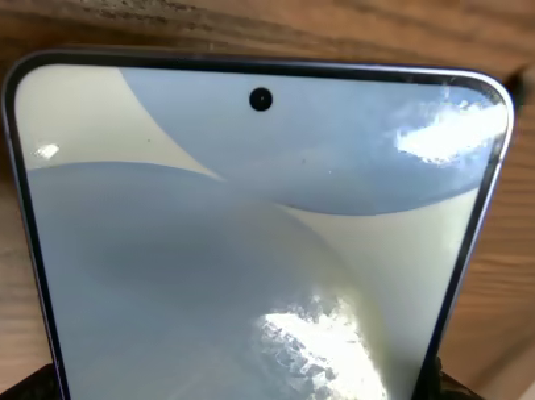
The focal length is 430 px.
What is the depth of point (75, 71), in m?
0.058
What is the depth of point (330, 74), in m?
0.060
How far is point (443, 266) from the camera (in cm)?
7.4
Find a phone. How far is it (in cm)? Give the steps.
Location: (256, 191)
Edges: (33, 261), (467, 261)
Apparent size = 467 − 33 = 434 px
Real size ≈ 7.3 cm
Depth = focal length × real size / apparent size = 430 × 7.3 / 434 = 7.2 cm
